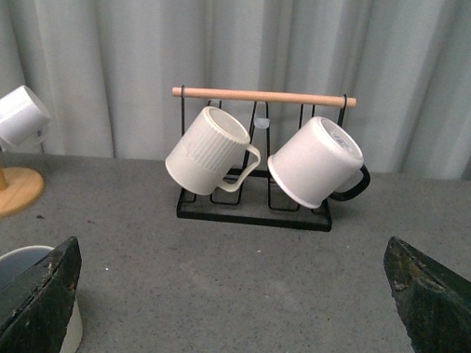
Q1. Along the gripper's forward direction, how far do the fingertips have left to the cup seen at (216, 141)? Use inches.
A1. approximately 13.3 inches

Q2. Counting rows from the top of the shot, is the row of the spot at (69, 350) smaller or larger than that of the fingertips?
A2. larger

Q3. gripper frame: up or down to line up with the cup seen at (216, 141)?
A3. down

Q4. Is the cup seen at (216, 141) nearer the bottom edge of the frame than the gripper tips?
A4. no

